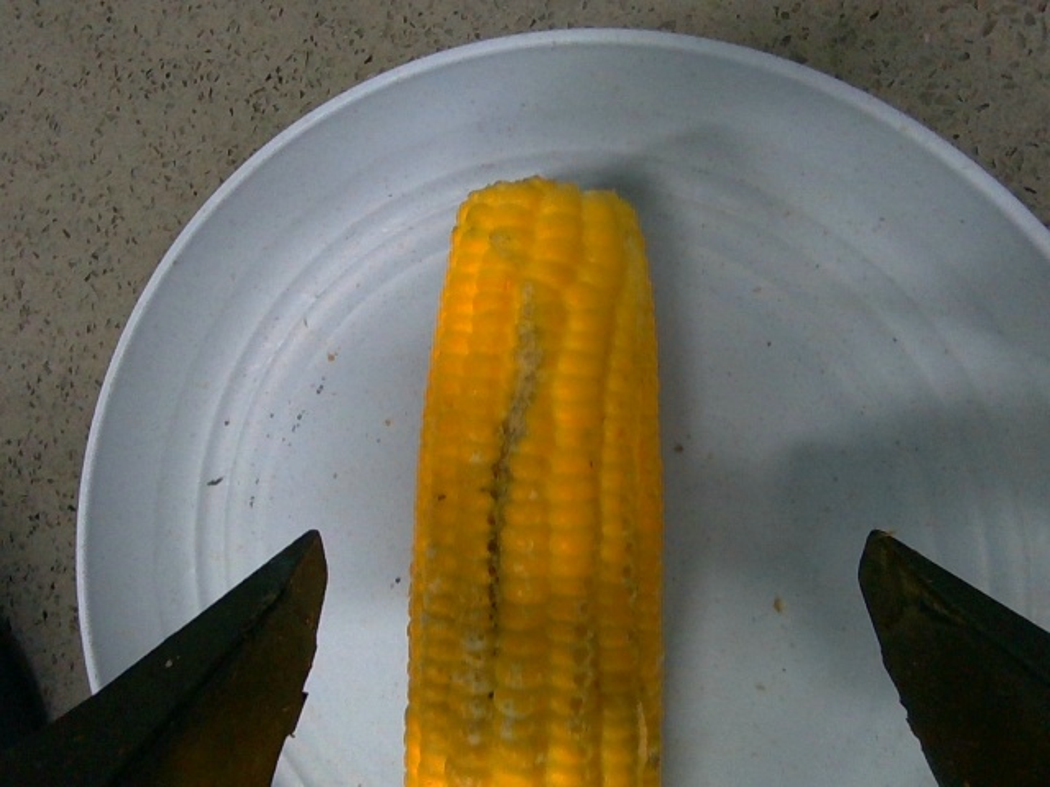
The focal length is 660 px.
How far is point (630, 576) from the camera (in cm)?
11.1
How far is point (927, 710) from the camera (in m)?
0.086
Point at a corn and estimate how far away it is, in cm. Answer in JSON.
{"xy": [537, 646], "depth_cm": 10.4}
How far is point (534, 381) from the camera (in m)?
0.108
